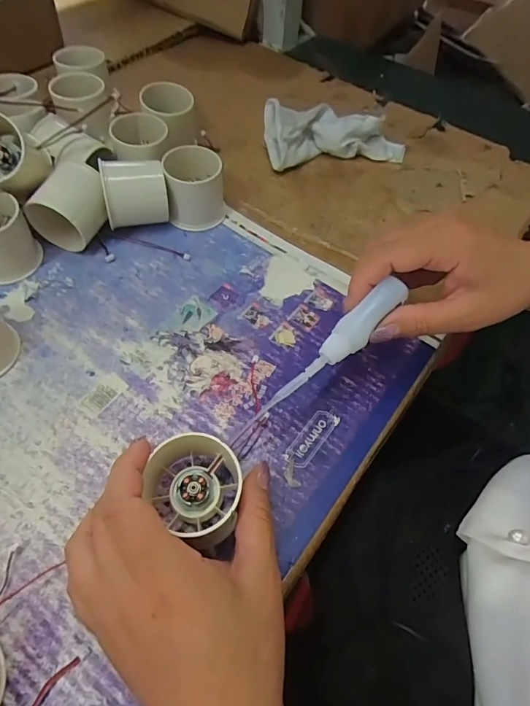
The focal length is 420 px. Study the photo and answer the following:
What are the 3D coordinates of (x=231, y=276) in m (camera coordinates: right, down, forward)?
(-0.028, -0.066, 0.359)

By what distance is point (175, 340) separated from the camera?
31.9 centimetres

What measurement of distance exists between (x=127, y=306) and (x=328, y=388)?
170 millimetres

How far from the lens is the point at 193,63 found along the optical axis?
0.560 meters

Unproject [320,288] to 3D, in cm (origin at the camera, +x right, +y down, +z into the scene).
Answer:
(4.7, -5.5, 35.5)

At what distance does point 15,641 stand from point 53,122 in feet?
1.253

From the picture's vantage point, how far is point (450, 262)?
0.247m

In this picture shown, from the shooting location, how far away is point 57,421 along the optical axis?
0.279 meters

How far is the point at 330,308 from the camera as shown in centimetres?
34.7

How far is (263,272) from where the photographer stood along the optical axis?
363 mm

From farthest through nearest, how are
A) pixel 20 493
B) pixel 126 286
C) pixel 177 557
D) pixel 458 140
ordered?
pixel 458 140 → pixel 126 286 → pixel 20 493 → pixel 177 557

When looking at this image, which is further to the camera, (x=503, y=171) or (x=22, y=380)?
(x=503, y=171)

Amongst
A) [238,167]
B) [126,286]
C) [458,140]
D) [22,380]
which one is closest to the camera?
[22,380]

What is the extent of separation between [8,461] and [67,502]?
4.8cm

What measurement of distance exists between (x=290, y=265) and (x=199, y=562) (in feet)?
0.856

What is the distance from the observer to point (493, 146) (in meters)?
0.495

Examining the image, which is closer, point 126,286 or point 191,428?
point 191,428

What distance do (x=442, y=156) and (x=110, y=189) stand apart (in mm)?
368

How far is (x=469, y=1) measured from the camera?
1.806 metres

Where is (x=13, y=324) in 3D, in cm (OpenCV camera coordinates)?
(-18.9, -2.2, 31.6)

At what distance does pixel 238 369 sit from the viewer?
12.15 inches

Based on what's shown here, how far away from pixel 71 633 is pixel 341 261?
0.325 m
